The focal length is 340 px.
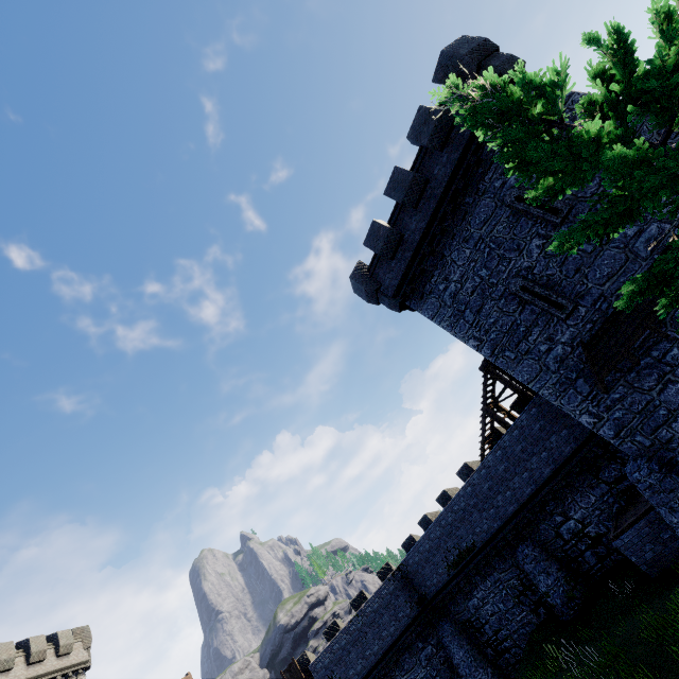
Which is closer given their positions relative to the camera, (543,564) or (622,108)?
(622,108)

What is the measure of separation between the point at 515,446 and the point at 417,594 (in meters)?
12.9

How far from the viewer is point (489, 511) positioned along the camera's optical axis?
60.4 ft

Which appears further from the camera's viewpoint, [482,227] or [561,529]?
[561,529]

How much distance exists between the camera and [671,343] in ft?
35.3

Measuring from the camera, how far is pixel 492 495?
18219mm

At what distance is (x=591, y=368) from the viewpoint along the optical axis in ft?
38.9

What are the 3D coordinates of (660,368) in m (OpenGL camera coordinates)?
(10.38, -0.94, -10.98)

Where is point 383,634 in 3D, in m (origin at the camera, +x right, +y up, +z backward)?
(2.79, -18.73, -21.52)

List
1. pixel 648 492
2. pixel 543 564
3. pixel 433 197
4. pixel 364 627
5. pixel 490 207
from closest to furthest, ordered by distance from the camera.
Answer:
pixel 648 492, pixel 490 207, pixel 433 197, pixel 543 564, pixel 364 627

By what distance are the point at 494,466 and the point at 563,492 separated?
10.2ft

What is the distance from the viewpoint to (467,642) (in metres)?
20.1

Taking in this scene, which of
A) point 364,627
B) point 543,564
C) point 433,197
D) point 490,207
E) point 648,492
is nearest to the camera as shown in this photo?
point 648,492

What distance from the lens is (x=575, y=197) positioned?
12.1 m

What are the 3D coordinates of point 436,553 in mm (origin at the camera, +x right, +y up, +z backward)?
(5982, -13174, -20922)

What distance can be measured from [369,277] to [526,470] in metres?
12.5

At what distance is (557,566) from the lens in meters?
16.4

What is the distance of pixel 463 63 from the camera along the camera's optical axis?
1346cm

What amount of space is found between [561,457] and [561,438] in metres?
0.92

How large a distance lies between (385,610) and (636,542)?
52.3 feet

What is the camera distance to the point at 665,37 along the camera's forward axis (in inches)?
157

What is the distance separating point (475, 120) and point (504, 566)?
848 inches

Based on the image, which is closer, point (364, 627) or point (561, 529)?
point (561, 529)
